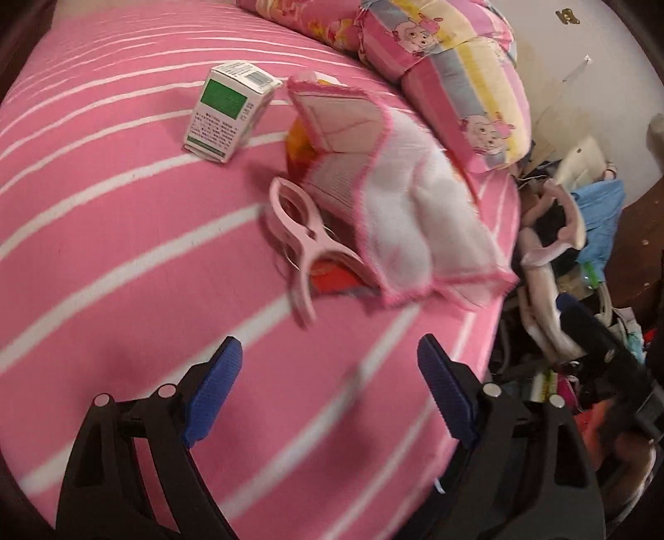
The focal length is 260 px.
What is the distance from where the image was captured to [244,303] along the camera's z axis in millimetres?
140

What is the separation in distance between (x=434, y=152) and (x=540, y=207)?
1.046 metres

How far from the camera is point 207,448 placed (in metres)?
0.092

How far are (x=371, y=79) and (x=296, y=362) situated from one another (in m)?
0.688

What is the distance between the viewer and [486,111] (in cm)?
40.9

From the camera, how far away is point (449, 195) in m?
0.167

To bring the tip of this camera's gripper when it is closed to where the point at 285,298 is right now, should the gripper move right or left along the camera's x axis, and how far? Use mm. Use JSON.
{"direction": "left", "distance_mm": 27}

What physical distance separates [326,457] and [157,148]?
9.67 inches

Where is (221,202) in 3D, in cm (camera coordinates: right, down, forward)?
(-7.5, -4.7, 16.2)

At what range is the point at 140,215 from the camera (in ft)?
0.413

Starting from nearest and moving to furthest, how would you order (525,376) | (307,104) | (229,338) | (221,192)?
(229,338) < (307,104) < (221,192) < (525,376)

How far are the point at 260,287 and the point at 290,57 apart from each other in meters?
0.484

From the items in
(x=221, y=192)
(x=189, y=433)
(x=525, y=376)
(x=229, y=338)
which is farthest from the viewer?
(x=525, y=376)

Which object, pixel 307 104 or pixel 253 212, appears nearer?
pixel 307 104

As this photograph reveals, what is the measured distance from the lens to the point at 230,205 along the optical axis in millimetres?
164

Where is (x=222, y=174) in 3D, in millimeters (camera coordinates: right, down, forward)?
(-81, -73, 172)

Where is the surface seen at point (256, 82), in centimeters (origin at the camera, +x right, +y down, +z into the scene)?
(-4.8, -12.5, 12.9)

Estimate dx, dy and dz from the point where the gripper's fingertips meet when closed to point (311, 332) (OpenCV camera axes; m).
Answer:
(-0.011, 0.003, 0.022)

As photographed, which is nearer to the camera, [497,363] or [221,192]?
[221,192]

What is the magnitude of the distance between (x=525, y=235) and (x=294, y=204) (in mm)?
1017

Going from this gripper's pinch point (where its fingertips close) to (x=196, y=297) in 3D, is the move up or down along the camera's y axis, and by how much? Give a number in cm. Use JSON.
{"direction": "up", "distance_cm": 2.0}

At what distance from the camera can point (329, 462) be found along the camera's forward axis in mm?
118

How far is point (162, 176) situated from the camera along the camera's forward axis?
0.474ft

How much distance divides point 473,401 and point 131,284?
16.5 centimetres

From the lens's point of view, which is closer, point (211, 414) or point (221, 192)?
point (211, 414)

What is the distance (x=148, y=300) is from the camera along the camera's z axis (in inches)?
4.38

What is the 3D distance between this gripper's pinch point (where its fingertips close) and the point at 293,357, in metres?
0.027
